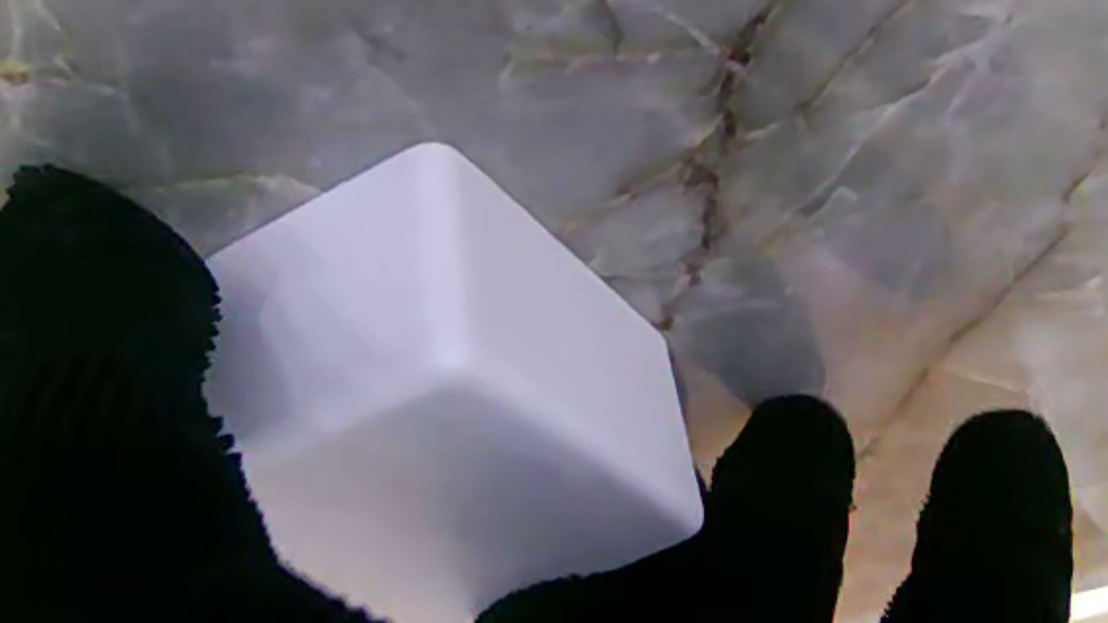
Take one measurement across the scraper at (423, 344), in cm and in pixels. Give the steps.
Physical size ≈ 5.0 cm
Endpoints: (344, 180), (538, 581)
Apparent size = sqrt((538 - 344)^2 + (581 - 180)^2) = 445 px
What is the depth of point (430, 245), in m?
0.112
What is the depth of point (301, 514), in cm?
10.9
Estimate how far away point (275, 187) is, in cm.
12.0
